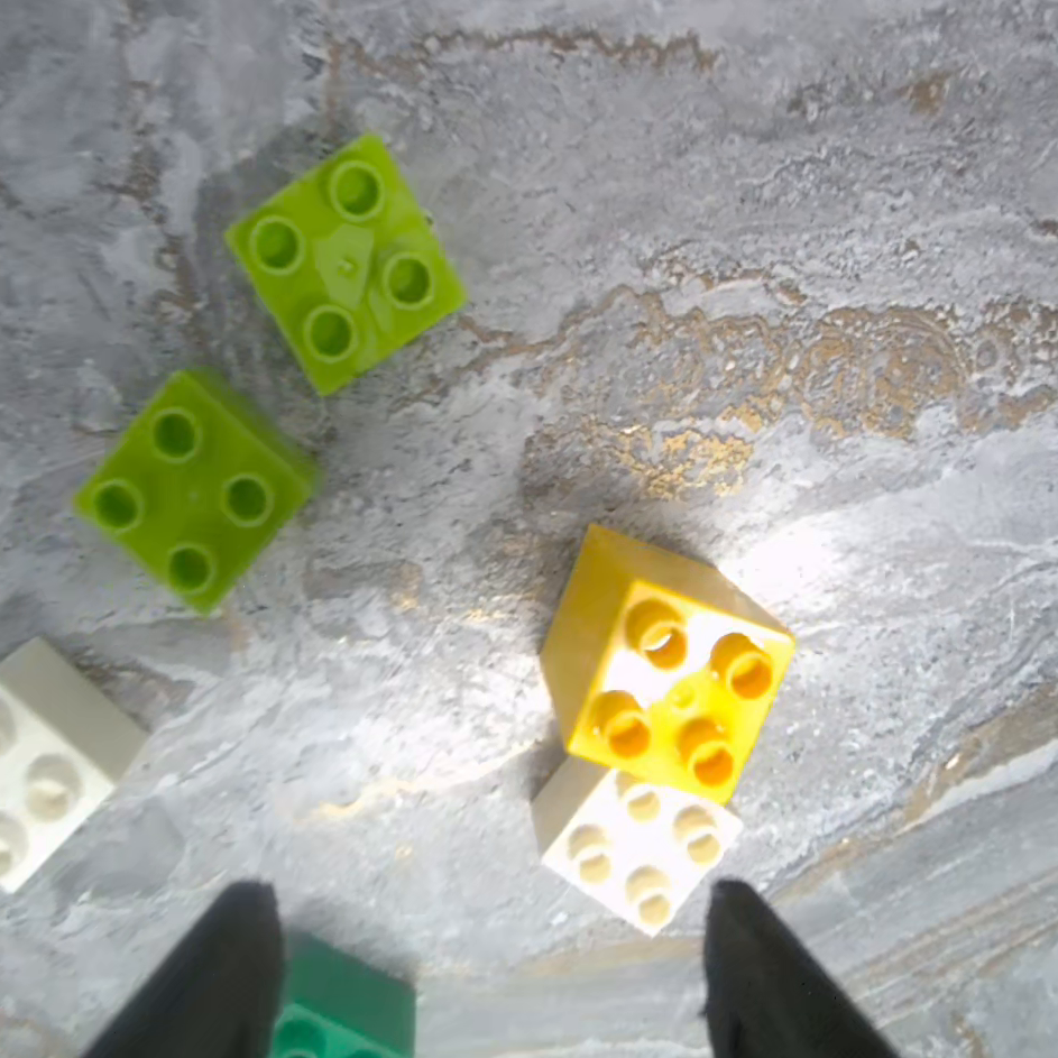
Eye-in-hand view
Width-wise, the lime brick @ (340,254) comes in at 1.2 inches.
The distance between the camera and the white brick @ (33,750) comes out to 5.8 inches.
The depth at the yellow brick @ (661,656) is 5.1 inches.
